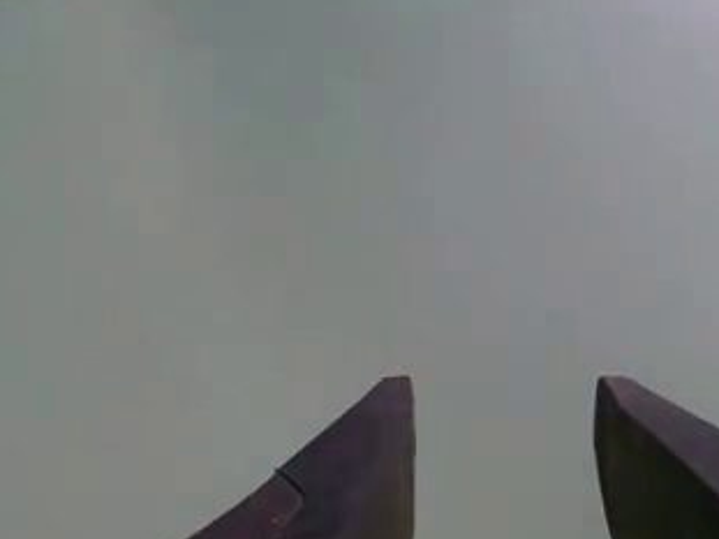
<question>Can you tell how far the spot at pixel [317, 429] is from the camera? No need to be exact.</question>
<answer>0.22 m.</answer>
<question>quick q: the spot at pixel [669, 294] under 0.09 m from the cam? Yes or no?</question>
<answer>No.</answer>
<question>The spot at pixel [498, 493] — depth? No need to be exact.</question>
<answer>0.19 m.</answer>
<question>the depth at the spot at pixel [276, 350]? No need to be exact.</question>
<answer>0.23 m.</answer>
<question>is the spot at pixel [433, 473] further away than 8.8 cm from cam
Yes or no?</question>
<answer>Yes.</answer>
